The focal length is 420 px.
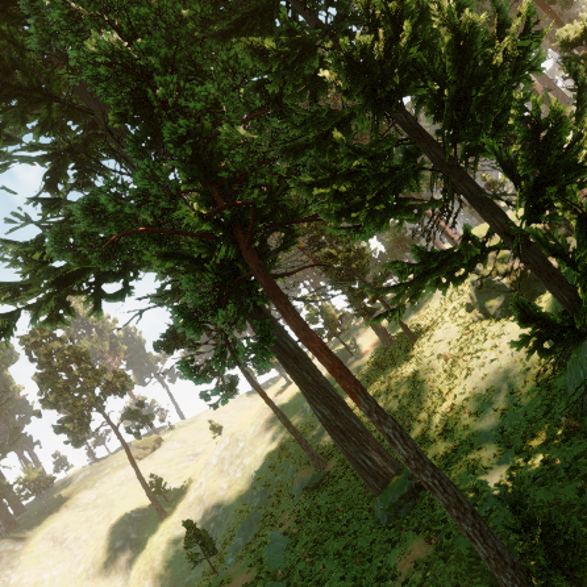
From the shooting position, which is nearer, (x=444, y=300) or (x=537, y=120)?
(x=537, y=120)

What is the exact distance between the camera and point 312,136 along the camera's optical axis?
10.9 m

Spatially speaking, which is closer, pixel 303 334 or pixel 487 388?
pixel 303 334

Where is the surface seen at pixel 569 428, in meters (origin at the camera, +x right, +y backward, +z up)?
(10.52, -15.04, -5.14)

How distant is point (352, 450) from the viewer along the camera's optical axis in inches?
811

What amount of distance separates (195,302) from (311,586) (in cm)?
1398

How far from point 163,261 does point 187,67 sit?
22.8ft

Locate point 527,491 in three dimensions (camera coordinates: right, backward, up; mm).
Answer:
(8698, -14745, -7359)

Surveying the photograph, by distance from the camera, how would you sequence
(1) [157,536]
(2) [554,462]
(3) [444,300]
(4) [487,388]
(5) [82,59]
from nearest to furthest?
(5) [82,59] < (2) [554,462] < (4) [487,388] < (3) [444,300] < (1) [157,536]

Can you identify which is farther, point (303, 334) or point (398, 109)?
point (303, 334)

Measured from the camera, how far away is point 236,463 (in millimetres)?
43251

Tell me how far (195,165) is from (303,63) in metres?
5.57

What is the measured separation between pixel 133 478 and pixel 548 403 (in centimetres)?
5869

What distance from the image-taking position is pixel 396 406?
91.3 ft

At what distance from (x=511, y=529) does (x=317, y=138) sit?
11750 millimetres

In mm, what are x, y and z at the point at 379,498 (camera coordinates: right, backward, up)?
(4213, -19776, -9874)

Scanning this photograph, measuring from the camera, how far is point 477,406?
67.8 feet

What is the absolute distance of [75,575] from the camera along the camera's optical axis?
1792 inches

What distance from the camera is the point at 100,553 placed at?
148 feet

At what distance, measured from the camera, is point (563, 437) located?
15.1 m

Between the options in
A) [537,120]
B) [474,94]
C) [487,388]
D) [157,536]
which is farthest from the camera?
[157,536]

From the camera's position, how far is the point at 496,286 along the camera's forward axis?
79.1ft

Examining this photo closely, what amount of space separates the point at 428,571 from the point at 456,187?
13280 millimetres
